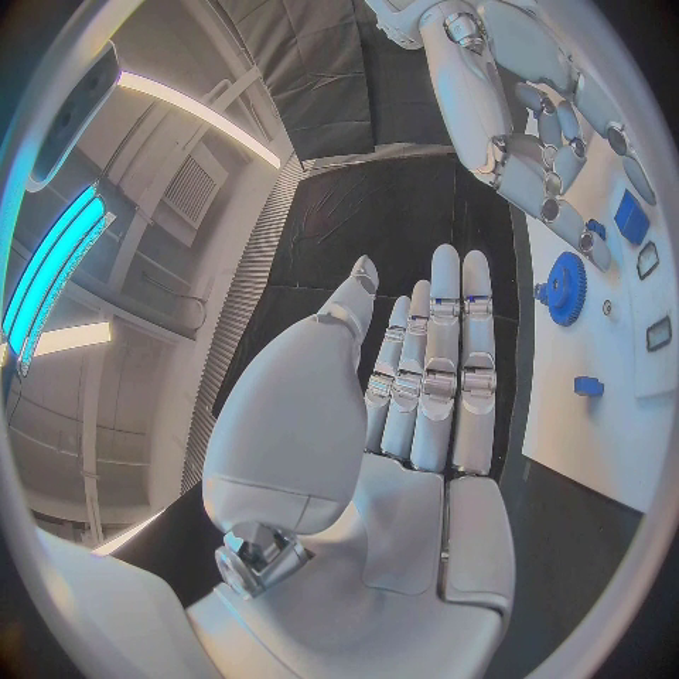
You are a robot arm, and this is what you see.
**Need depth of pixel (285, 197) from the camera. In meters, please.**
About 1.314 m.

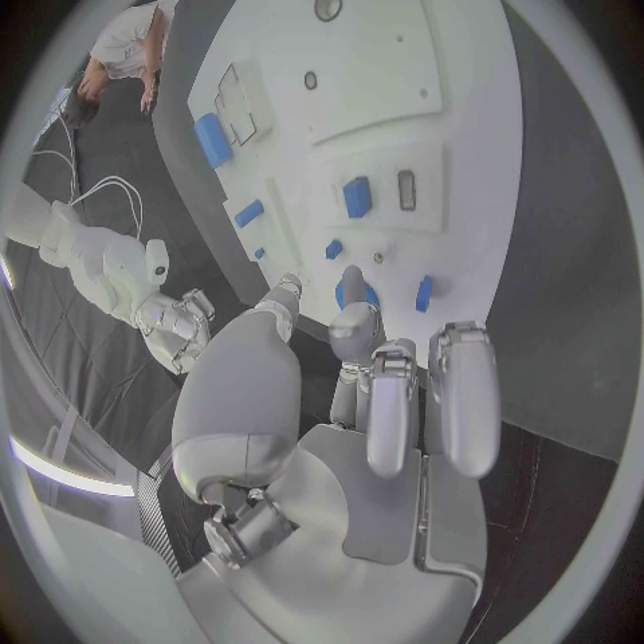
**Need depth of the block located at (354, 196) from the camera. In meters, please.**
About 0.122 m.

